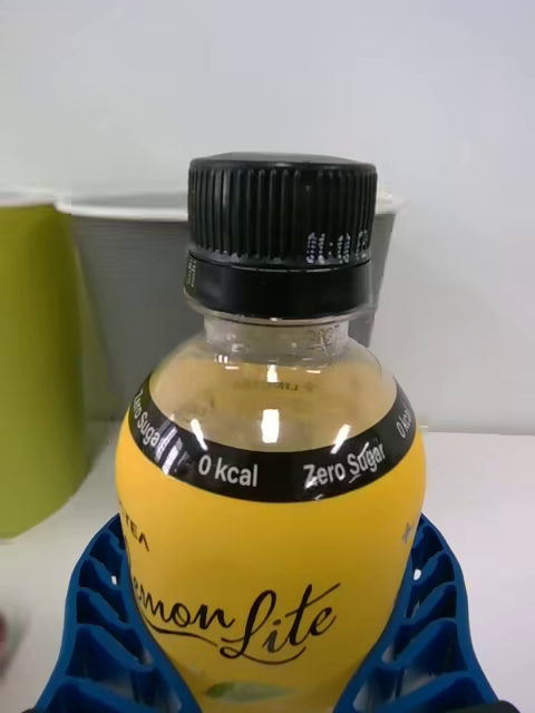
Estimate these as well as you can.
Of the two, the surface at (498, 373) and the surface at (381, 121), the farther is the surface at (498, 373).
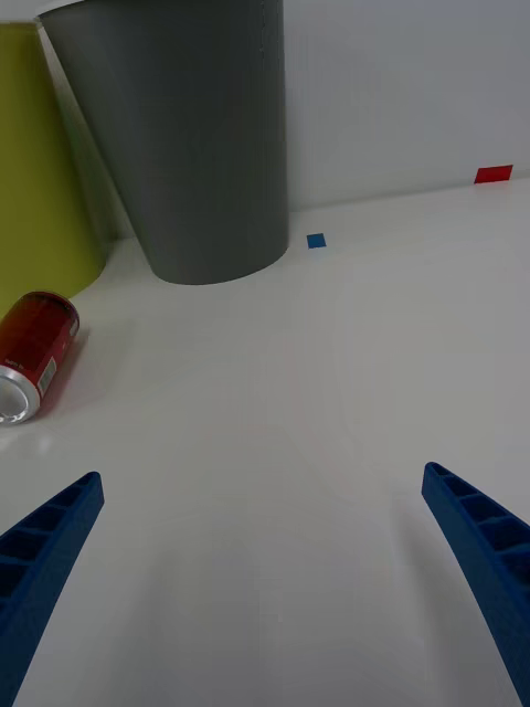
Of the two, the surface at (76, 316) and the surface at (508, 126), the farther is the surface at (508, 126).
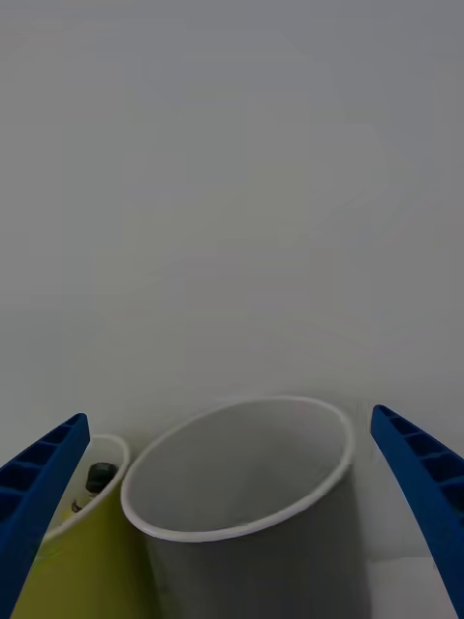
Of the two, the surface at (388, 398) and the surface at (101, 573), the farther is the surface at (388, 398).
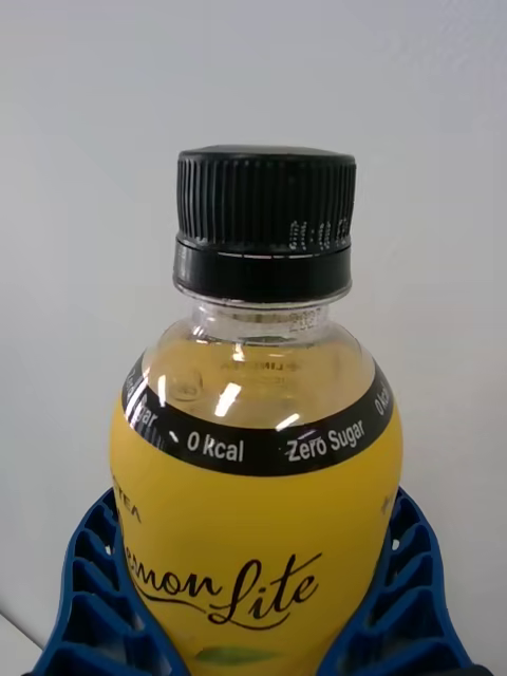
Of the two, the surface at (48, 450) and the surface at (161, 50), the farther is the surface at (48, 450).
